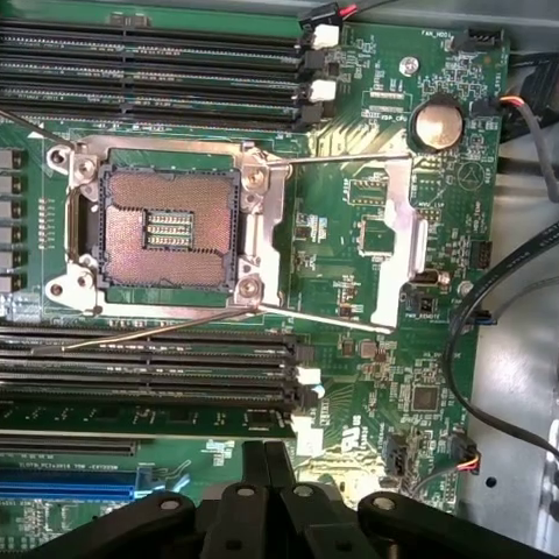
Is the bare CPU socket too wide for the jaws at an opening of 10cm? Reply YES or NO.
NO
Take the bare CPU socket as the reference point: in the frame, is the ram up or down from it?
down
